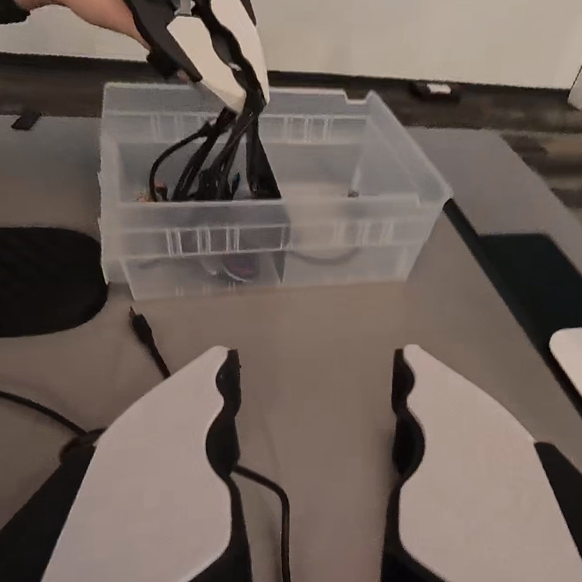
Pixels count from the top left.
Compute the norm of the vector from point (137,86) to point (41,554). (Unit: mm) Roughly 530 millimeters
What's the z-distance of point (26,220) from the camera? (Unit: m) Roughly 0.52 meters
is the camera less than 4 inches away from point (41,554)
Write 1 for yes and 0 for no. 1
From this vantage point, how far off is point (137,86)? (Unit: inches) Roughly 21 inches
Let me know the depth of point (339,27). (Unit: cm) Roughly 286 centimeters
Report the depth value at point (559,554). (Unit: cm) Roughly 6 centimeters
